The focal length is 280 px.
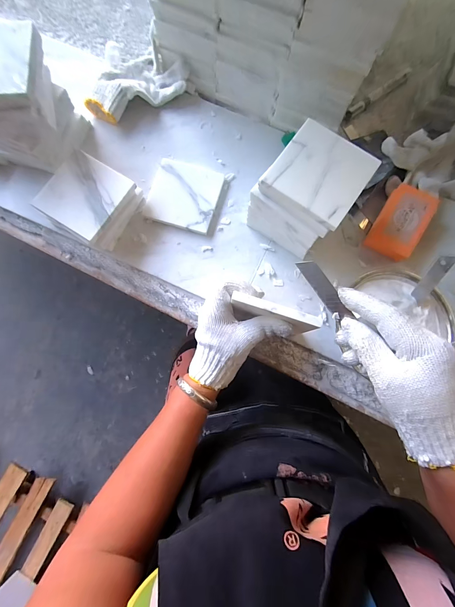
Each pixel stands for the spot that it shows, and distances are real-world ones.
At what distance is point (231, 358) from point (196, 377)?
0.159 ft

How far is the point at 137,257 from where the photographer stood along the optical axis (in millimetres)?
412

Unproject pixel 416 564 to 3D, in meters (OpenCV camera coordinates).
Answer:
(0.124, 0.171, 0.181)

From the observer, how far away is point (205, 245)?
0.41 meters

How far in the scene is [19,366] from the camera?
3.971 ft

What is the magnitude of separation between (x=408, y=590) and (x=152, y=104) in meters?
0.61

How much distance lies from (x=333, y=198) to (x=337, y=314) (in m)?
0.13

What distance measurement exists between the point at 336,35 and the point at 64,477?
149.4 cm

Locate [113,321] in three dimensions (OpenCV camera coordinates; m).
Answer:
(-0.510, 0.080, 1.240)

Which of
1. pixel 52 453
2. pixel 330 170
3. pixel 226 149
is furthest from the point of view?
pixel 52 453

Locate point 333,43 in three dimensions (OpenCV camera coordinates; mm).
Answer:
(127, -309, 330)

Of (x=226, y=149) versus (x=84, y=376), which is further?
(x=84, y=376)

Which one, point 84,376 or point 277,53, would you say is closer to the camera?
point 277,53

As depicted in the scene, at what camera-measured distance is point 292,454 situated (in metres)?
0.31

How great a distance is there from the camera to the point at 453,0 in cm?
49.9

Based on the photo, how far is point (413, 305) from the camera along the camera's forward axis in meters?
0.36

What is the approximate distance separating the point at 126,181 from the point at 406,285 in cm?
40.6

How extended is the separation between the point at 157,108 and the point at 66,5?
0.29m

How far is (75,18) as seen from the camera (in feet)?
1.65

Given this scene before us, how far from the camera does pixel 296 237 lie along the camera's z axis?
14.19 inches

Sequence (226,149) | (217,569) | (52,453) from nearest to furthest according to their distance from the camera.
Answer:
(217,569) < (226,149) < (52,453)

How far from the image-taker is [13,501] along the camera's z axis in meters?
1.01

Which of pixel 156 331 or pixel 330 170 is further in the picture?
pixel 156 331
